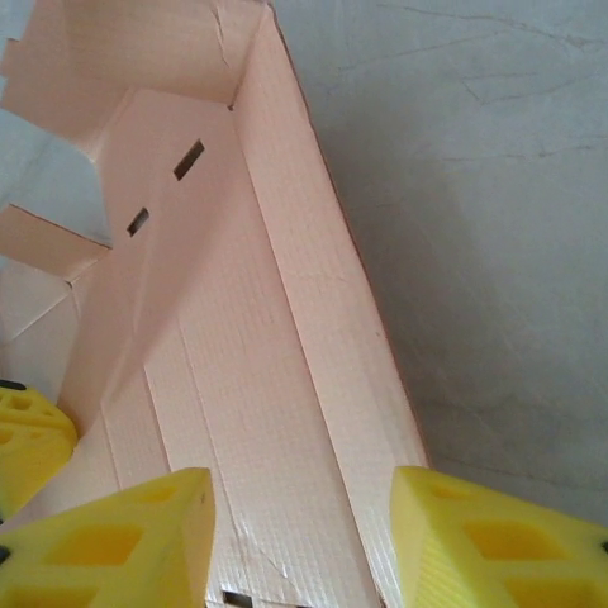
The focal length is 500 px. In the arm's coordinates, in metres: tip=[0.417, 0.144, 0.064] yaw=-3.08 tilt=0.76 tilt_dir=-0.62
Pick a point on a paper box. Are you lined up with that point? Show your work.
Paper box: at (215, 341)
Going straight down, the gripper lands at: (379, 451)
Error right in the picture ≈ -0.068 m
Error up in the picture ≈ 0.022 m
Picture right, in the arm's axes = (cos(yaw), sin(yaw)) = (cos(-3.08), sin(-3.08)) = (-0.998, -0.062)
Picture up, in the arm's axes = (-sin(yaw), cos(yaw)) = (0.062, -0.998)
Move = error right · picture right + error up · picture up = -0.068 · (-0.998, -0.062) + 0.022 · (0.062, -0.998) = (0.069, -0.018) m
Goal = tip + move = (0.417, 0.144) + (0.069, -0.018) = (0.486, 0.126) m
Length of the move = √(0.069² + (-0.018)²) = 0.071 m
Lined up (within 0.02 m)? 0.071 ≥ 0.02, so no
